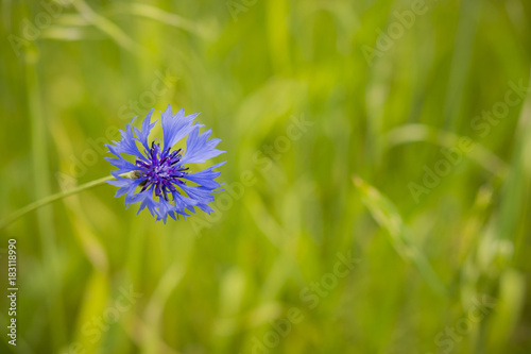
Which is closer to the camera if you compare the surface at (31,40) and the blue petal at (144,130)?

blue petal at (144,130)

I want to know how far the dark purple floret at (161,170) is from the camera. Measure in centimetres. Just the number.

23.9

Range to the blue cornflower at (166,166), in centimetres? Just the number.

24.2

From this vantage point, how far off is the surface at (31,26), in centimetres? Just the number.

30.7

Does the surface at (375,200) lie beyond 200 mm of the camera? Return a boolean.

true

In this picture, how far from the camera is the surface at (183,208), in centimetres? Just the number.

22.8

